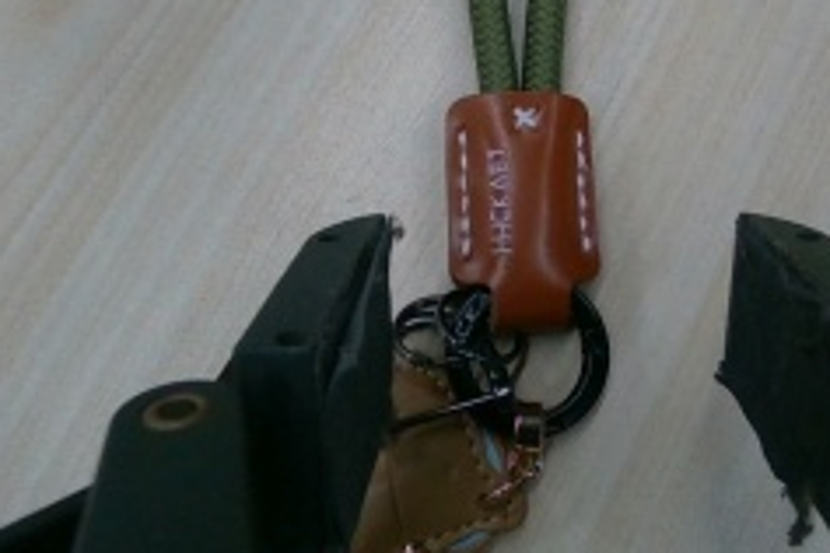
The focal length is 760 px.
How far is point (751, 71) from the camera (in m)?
0.14
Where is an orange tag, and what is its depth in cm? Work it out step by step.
Location: (523, 225)
Opposite edges: (523, 92), (523, 330)
Size in the image = 330 - 92 = 238 px
Actual size ≈ 3.8 cm
Depth = focal length · actual size / size in the image = 760 · 3.8 / 238 = 12.1 cm
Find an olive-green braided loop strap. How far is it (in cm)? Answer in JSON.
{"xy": [492, 26], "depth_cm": 13.0}
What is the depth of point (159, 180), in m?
0.14
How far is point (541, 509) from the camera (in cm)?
12.3
